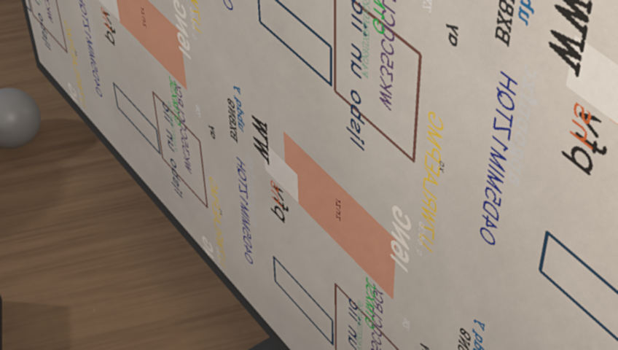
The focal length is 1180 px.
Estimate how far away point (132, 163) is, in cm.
64.5
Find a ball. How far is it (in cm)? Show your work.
Pixel: (17, 118)
Opposite edges: (20, 90), (20, 146)
Size in the image = 146 - 90 = 56 px
Physical size ≈ 3.9 cm
Distance = focal length * physical size / size in the image = 1180 * 3.9 / 56 = 82.2 cm
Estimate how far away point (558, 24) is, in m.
0.290
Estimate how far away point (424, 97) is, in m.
0.358
